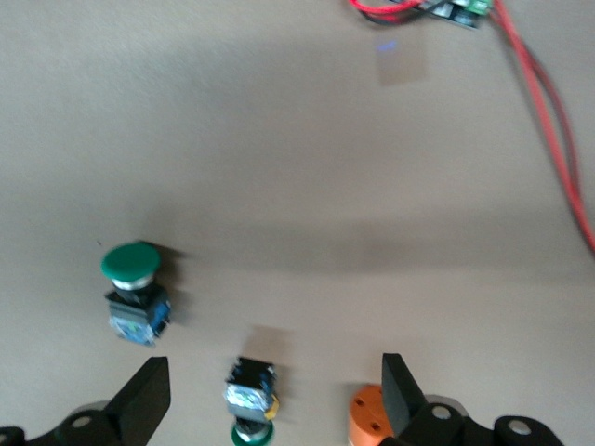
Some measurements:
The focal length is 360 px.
Operator: A caption banner slides in from one edge of the photo. From which edge, bottom or top, must it come to cover the orange cylinder at (370, 427) before the green button at (131, 262)?
Robot: bottom
Operator: Scanning the image like a line of English text, which would you come to first, the orange cylinder at (370, 427) or the green button at (131, 262)?
Robot: the green button
Operator: To drag a selection box from the center of the orange cylinder at (370, 427) to the center of the green button at (131, 262) in top-origin pixel coordinates, would the y displacement be negative or positive?
Robot: negative
